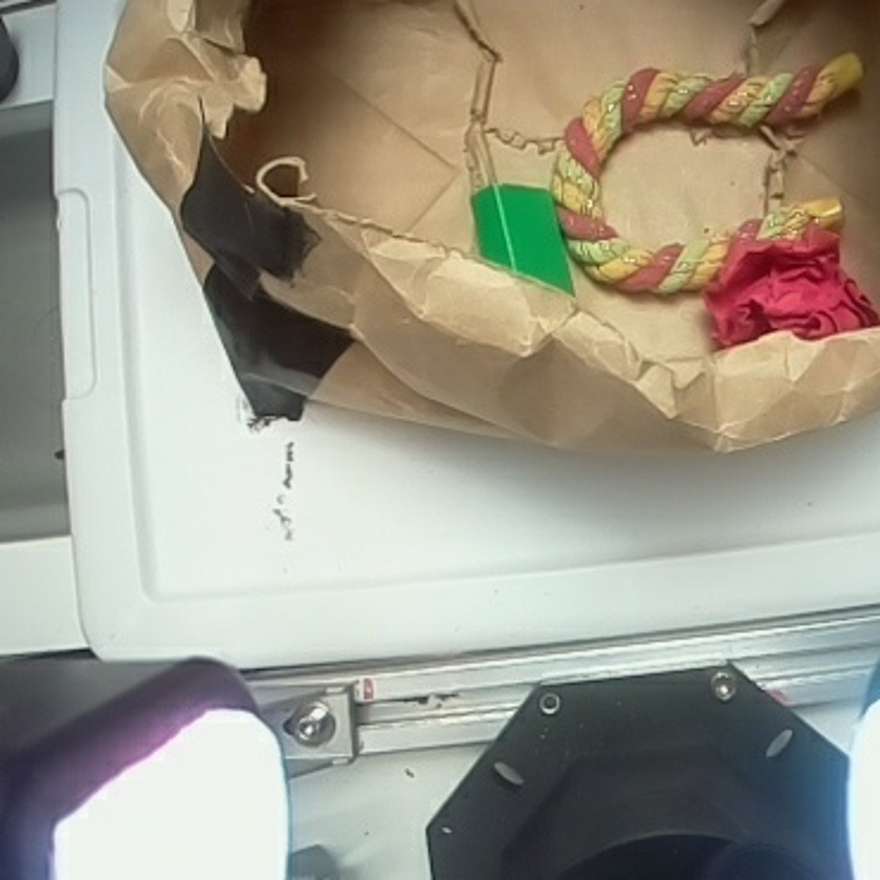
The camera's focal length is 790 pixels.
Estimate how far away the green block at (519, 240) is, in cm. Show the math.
Real size ≈ 3.0 cm
Edge pixels: (478, 247), (560, 234)
Size in pixels = sqrt((560 - 478)^2 + (247 - 234)^2) = 83 px
Depth = focal length * real size / size in pixels = 790 * 3.0 / 83 = 28.6 cm
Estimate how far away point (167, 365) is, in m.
0.293
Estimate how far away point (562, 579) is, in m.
0.284
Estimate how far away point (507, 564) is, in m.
0.286
